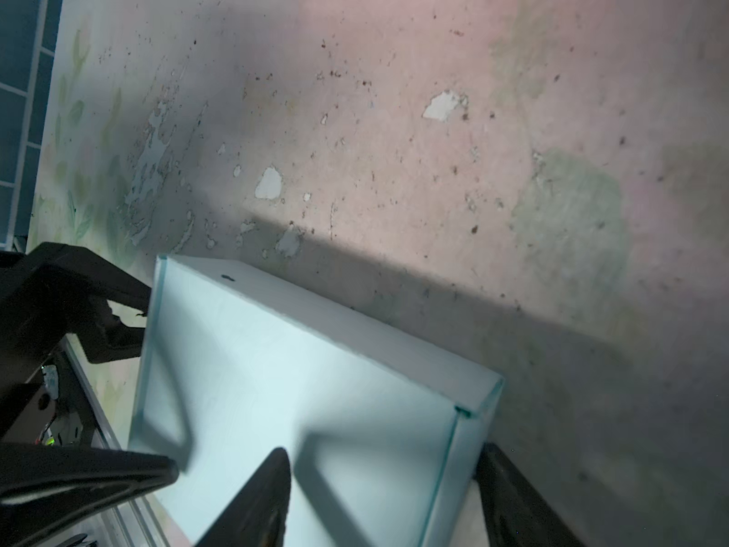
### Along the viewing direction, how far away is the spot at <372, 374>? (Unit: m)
0.087

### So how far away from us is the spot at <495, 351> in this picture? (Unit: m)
0.106

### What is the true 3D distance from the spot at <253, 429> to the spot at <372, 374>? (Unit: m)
0.055

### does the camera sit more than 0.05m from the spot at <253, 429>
Yes

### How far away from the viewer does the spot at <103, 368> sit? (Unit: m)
0.302

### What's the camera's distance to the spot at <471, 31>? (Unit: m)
0.117

